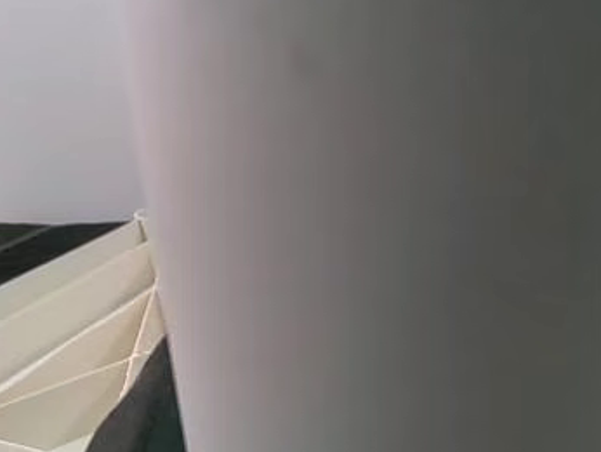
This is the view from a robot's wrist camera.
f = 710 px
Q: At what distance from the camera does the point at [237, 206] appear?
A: ~4.8 cm
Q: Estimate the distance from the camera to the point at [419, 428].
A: ~5.0 cm
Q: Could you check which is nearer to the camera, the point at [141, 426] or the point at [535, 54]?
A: The point at [535, 54]
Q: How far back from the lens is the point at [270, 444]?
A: ~5.5 cm
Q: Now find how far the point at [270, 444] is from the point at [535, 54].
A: ~3.5 cm
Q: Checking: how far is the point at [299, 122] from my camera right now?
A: ~4.3 cm
